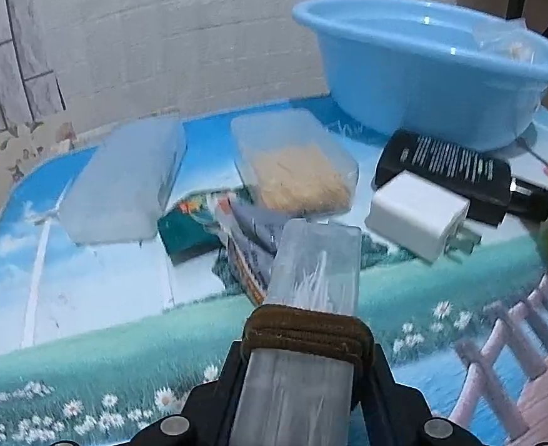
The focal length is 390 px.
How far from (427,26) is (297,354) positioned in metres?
0.42

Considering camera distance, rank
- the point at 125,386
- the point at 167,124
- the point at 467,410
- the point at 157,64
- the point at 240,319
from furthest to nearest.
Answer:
1. the point at 157,64
2. the point at 167,124
3. the point at 240,319
4. the point at 125,386
5. the point at 467,410

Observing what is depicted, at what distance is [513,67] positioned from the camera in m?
0.18

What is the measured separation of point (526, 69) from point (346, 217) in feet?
0.49

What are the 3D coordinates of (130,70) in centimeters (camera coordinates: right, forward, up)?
(-29.2, 69.4, 30.9)

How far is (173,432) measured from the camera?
2.71 inches

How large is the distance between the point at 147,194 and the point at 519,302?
0.720 feet

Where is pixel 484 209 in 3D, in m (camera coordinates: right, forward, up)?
(0.127, 0.208, 0.010)

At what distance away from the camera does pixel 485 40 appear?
339 mm

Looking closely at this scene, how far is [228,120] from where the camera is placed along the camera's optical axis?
33.8cm

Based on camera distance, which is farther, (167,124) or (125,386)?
(167,124)

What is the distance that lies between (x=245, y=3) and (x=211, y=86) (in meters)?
0.19

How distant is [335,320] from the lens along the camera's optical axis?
9.0 cm

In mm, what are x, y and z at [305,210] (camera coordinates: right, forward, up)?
(18, 222, 7)

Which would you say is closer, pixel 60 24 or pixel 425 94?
pixel 425 94

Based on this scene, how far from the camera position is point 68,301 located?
0.628 ft

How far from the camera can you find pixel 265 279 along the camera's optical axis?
0.550 ft

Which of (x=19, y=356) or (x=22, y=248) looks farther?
(x=22, y=248)

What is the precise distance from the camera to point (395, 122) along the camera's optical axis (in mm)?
268

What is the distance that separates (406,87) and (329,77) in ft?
0.28

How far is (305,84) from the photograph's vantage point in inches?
33.10

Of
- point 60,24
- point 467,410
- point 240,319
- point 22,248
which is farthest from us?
point 60,24

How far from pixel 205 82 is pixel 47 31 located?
35.4 cm
